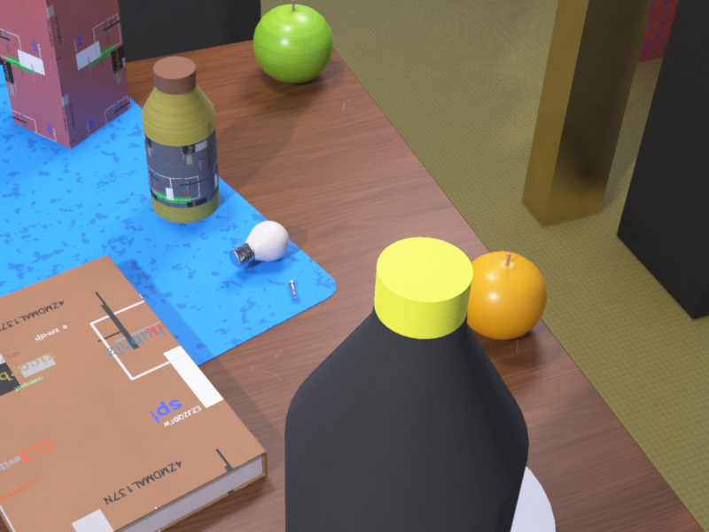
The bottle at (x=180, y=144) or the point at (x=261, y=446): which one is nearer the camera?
Going with the point at (x=261, y=446).
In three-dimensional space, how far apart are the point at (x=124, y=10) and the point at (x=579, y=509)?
0.795 m or so.
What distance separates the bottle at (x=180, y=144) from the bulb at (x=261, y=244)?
0.093 m or so.
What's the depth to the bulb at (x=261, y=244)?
Close to 0.778 m.
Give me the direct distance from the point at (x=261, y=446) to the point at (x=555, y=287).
Roughly 1.554 m.
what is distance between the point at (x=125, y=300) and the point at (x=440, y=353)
It comes to 0.429 m.
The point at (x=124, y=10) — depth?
1.191 m.
